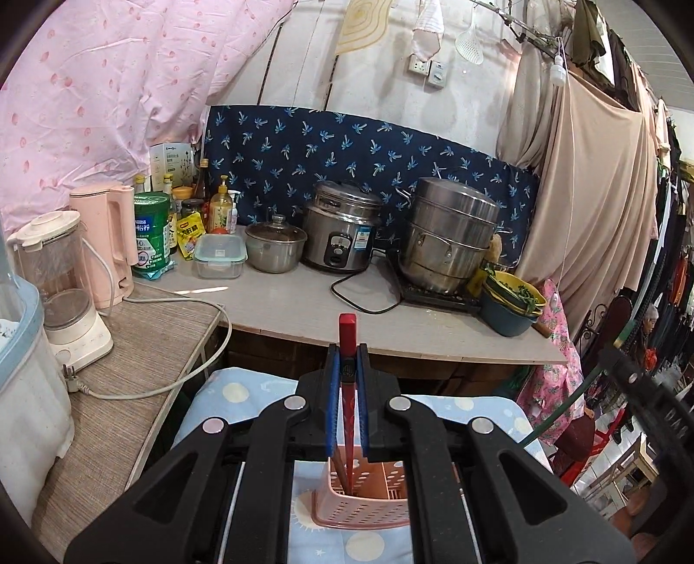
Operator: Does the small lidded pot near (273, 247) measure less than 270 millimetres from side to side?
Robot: yes
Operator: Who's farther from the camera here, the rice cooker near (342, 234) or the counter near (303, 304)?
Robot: rice cooker
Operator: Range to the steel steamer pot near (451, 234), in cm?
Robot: 68.7
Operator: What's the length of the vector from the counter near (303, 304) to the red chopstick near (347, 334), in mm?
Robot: 551
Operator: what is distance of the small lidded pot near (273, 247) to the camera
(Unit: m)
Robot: 0.715
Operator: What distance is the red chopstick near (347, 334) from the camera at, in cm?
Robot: 11.4
